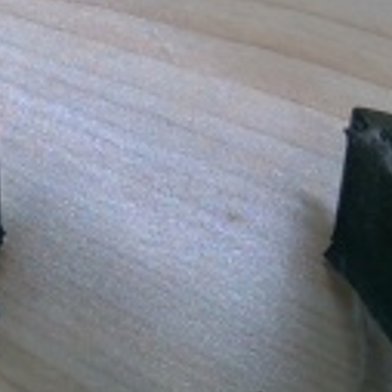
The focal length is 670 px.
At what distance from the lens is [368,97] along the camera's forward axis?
0.125 meters

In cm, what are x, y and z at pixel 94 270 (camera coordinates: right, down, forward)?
(-1.6, 1.2, 10.6)

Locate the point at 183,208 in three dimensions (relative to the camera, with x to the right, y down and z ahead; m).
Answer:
(-0.002, 0.002, 0.112)

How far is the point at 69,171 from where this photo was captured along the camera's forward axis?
0.112 metres

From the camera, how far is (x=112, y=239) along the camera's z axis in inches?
4.26

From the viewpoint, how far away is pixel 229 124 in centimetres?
11.9

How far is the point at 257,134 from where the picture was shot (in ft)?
0.391

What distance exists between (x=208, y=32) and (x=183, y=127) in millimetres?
22

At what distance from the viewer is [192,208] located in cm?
11.2

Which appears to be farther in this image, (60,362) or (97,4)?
(97,4)

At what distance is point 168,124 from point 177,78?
1.0 centimetres

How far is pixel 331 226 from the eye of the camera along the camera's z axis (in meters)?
0.113

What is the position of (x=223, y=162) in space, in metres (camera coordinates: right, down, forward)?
(0.004, -0.006, 0.116)

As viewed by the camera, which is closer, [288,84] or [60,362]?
[60,362]

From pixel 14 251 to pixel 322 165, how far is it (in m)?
0.054

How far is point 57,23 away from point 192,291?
0.188ft

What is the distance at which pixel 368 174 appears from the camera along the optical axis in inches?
3.54

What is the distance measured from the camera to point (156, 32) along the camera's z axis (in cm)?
12.6

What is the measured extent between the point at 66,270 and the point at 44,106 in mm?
31
